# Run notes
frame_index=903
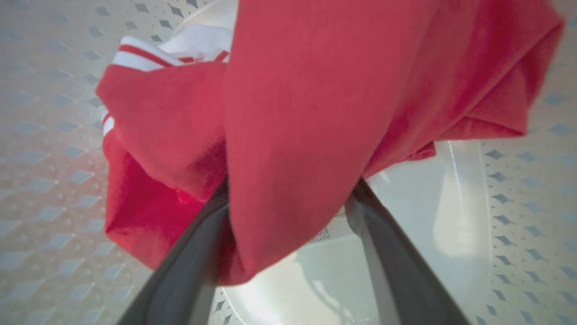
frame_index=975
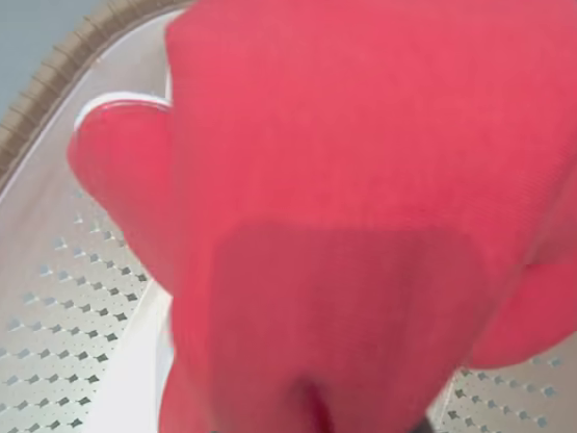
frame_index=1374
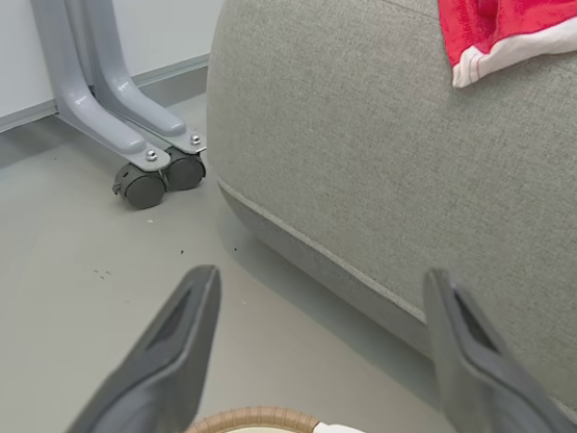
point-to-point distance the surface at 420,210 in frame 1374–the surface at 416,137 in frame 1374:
5.3 cm
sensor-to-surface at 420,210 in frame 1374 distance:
36.9 cm
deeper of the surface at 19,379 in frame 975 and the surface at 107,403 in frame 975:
The surface at 107,403 in frame 975
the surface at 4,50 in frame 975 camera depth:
37.1 cm
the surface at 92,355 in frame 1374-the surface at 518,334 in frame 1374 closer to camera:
The surface at 518,334 in frame 1374
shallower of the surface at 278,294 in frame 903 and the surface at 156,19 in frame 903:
The surface at 156,19 in frame 903
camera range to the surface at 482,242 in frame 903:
14.8 cm
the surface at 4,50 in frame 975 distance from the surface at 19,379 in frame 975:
26.1 cm
